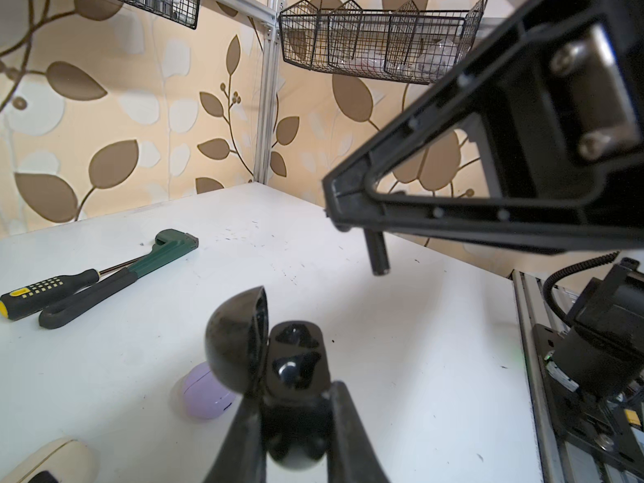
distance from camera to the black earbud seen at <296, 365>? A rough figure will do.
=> About 87 millimetres from the camera.
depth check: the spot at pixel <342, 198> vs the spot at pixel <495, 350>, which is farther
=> Looks like the spot at pixel <495, 350>.
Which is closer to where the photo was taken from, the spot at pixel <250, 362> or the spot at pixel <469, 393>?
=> It's the spot at pixel <250, 362>.
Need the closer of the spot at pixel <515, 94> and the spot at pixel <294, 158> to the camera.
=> The spot at pixel <515, 94> is nearer.
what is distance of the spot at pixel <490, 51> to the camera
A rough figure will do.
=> Estimated at 78 millimetres.
